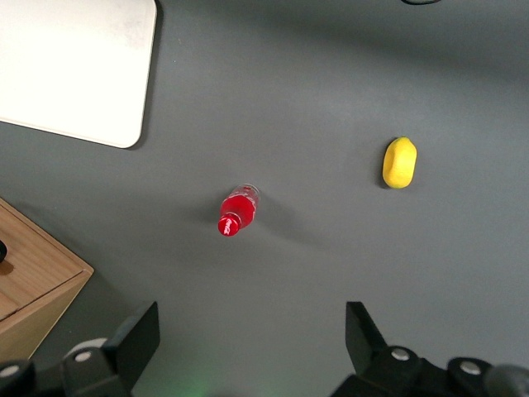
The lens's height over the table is 581 millimeters.
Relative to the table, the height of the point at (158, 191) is 0 millimeters.
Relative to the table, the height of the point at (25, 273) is 113 millimeters.
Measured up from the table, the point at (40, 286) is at 116 millimeters.
